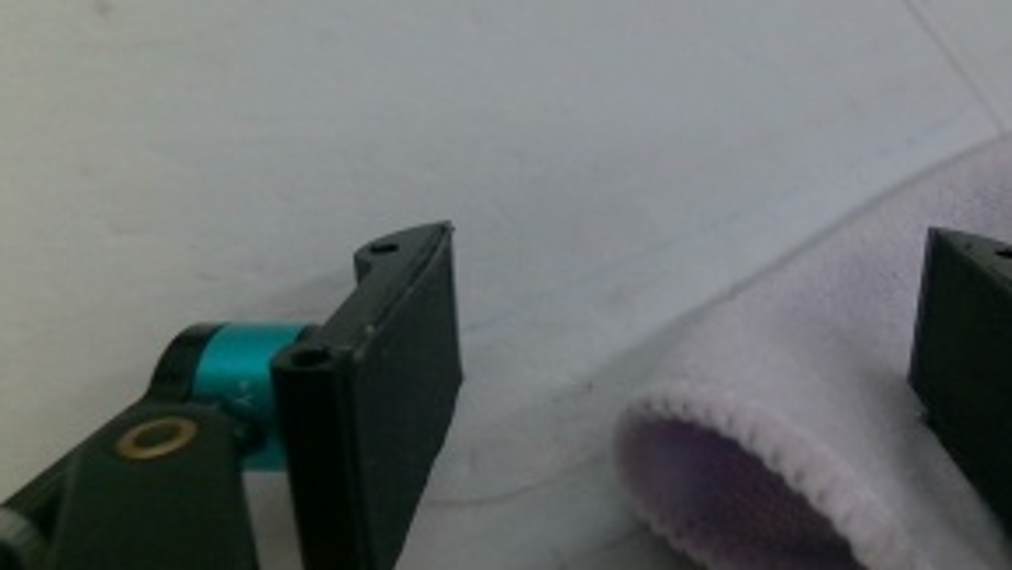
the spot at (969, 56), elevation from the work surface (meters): 0.000
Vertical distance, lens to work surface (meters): 0.103
